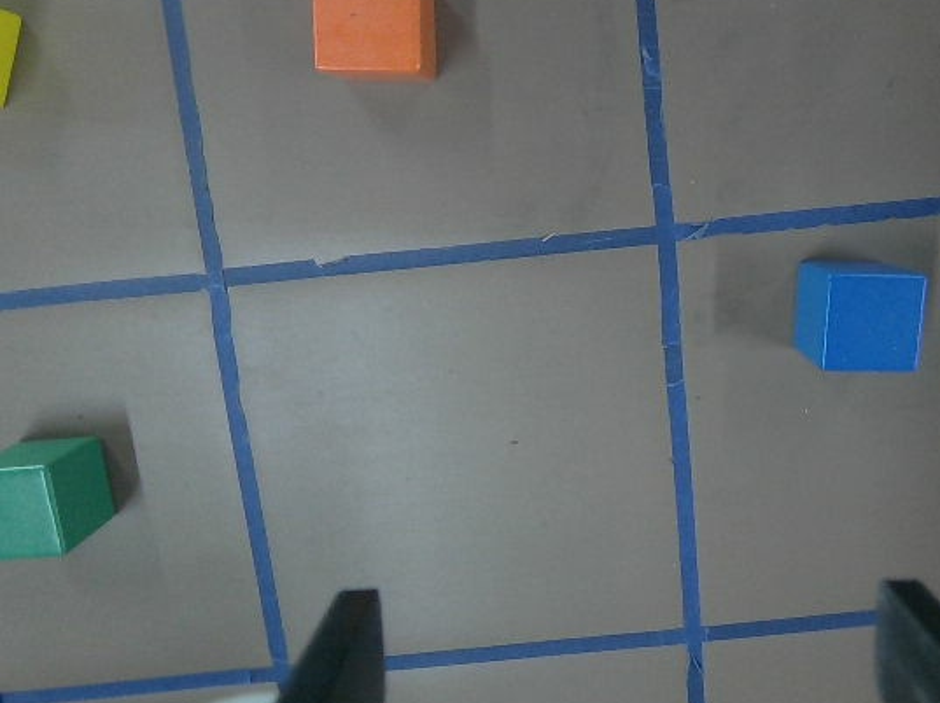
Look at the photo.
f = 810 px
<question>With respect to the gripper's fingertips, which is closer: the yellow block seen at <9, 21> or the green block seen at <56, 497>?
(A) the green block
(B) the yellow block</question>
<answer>A</answer>
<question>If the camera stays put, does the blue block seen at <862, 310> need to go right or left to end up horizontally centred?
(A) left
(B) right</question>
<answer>A</answer>
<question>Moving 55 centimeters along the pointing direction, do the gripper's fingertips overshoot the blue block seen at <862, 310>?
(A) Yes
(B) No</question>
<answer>A</answer>
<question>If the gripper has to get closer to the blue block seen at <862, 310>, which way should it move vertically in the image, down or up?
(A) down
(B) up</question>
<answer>B</answer>
